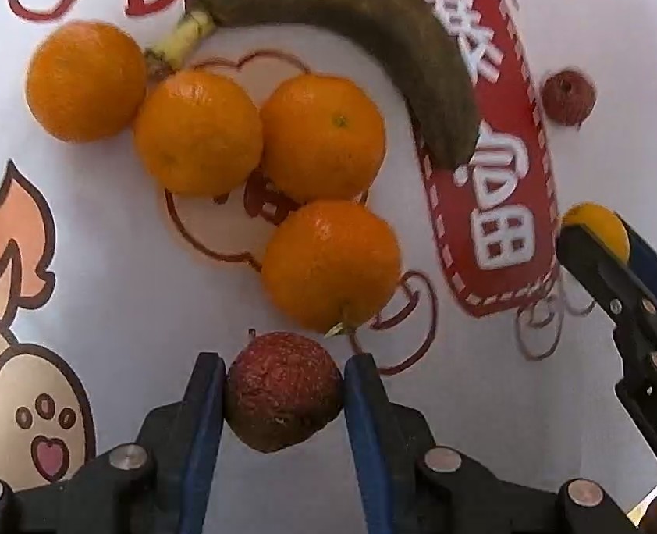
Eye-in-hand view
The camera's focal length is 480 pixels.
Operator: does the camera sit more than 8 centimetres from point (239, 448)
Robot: yes
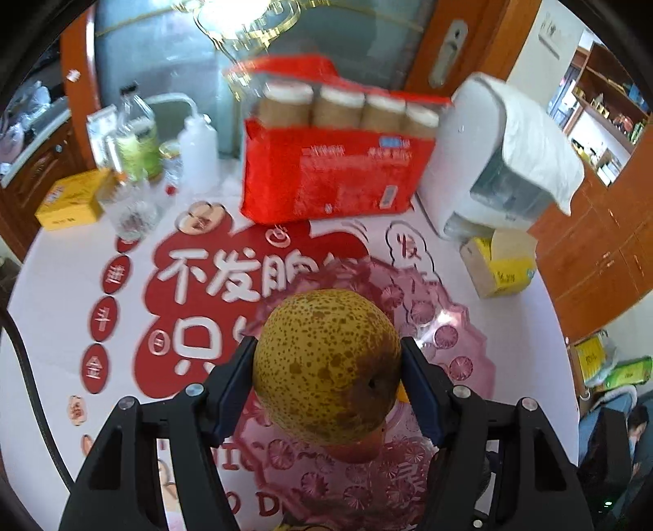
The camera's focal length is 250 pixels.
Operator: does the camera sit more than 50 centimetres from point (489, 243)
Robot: no
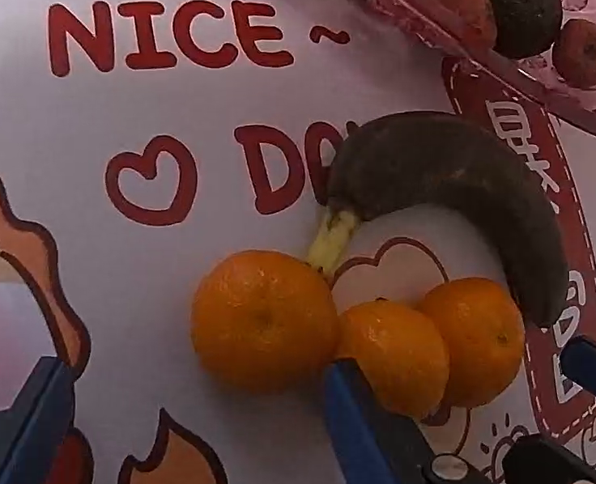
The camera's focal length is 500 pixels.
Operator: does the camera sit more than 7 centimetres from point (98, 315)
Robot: yes
